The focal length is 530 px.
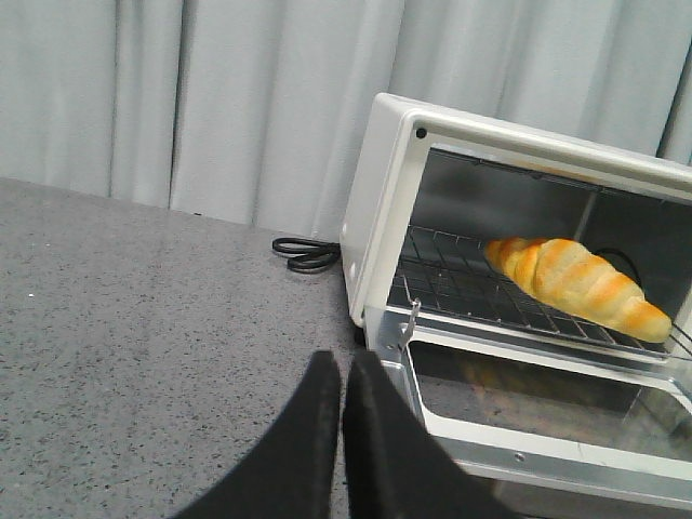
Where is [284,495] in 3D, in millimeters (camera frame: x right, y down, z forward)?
(-7, 30, 63)

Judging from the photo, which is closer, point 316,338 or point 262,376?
point 262,376

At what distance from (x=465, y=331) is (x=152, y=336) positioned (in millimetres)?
245

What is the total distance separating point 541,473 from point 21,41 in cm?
67.2

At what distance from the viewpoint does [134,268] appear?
0.499 m

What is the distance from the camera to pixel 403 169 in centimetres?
39.6

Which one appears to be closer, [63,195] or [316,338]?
[316,338]

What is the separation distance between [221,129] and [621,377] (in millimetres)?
500

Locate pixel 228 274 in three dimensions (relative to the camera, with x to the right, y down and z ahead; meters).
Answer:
(-0.119, 0.037, 0.537)

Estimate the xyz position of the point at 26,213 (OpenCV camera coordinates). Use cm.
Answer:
(-33.4, -2.5, 56.2)

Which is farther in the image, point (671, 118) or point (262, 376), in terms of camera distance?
point (671, 118)

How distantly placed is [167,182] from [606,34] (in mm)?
571

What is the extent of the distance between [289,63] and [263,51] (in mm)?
34

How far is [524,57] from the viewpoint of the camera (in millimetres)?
687

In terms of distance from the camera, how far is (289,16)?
2.086 ft

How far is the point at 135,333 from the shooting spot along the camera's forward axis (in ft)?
1.316

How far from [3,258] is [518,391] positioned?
17.68 inches

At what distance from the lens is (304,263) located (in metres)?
0.606

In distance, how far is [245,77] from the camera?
0.638 metres

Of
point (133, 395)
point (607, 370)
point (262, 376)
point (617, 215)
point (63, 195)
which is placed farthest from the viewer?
point (63, 195)

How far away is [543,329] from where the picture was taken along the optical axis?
469 millimetres

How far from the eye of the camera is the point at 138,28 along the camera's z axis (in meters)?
0.617

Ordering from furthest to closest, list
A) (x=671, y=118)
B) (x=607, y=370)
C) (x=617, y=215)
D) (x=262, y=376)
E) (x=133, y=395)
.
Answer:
1. (x=671, y=118)
2. (x=617, y=215)
3. (x=607, y=370)
4. (x=262, y=376)
5. (x=133, y=395)
